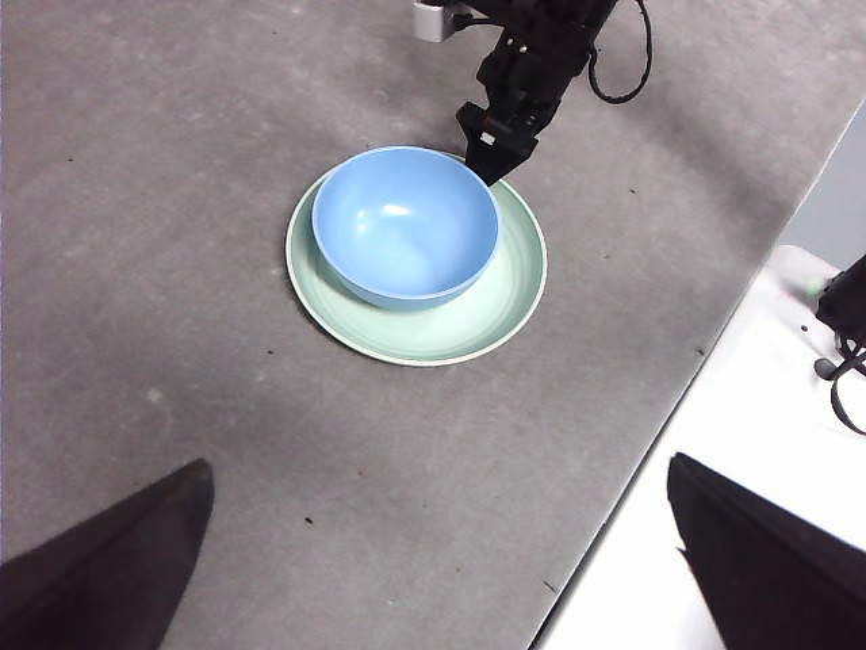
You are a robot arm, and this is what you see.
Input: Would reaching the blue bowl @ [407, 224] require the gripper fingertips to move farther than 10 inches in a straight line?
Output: yes
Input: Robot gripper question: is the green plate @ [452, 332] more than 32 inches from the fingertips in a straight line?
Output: no
